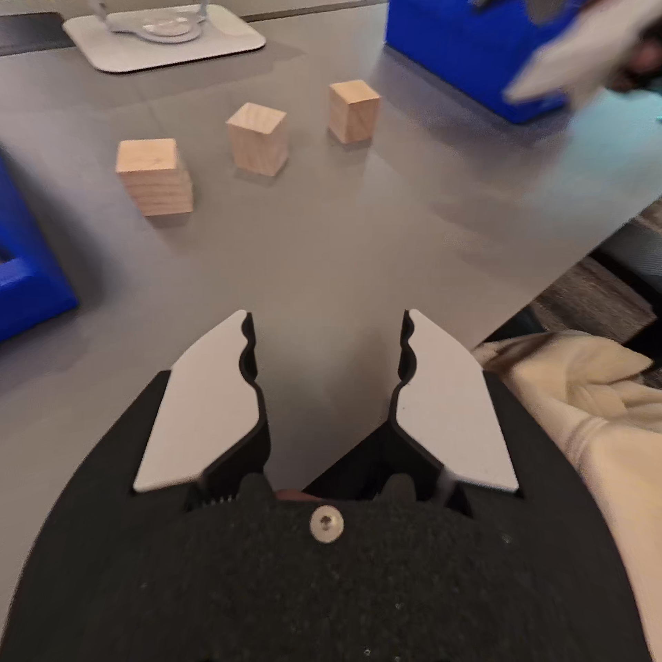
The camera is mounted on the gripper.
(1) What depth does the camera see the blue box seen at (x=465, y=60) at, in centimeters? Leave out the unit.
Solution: 35.9
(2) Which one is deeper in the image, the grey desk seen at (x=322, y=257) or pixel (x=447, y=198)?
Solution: pixel (x=447, y=198)
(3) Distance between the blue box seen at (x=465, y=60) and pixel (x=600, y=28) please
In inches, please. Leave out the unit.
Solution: 11.3
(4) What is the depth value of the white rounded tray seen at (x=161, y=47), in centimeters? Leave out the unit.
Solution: 36.2
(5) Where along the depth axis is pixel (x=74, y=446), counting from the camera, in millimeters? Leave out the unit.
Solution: 150
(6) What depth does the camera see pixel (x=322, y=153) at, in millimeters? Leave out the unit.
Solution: 292
